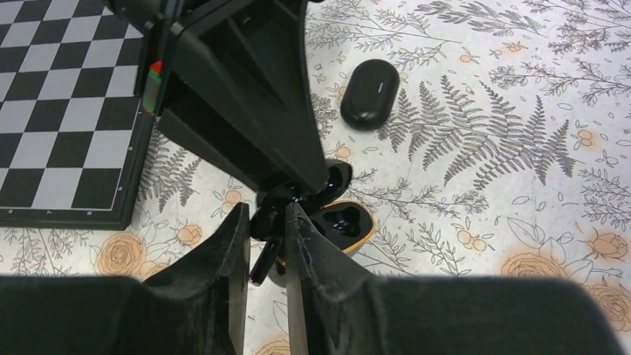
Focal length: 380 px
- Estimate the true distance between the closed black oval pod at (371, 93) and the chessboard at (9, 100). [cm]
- about 33.5 cm
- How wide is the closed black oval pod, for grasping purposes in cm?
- about 3.9 cm
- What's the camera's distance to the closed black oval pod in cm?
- about 29.7 cm
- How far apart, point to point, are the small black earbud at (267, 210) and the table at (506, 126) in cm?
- about 23.6 cm
